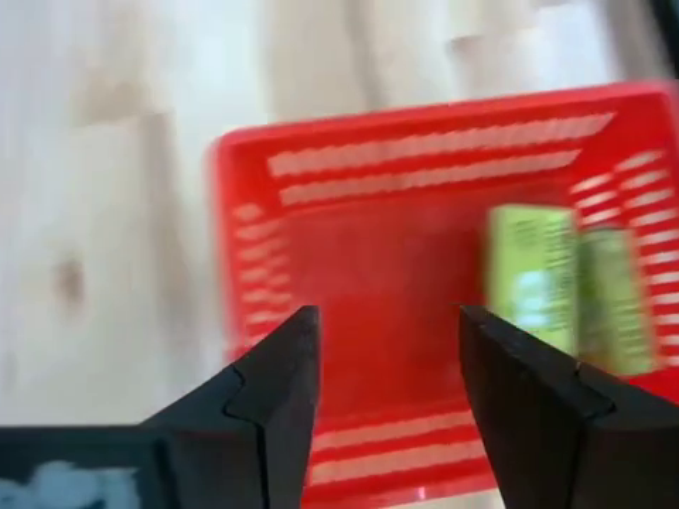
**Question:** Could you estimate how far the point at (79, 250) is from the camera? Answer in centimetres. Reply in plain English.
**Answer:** Estimated at 19.6 centimeters.

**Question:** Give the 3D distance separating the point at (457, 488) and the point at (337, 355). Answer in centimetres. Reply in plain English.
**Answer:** Looks like 7.0 centimeters.

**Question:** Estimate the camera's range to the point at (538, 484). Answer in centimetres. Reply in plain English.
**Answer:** 7.1 centimeters, roughly.

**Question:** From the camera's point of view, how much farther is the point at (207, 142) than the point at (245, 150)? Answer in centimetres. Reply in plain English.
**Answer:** by 5.7 centimeters

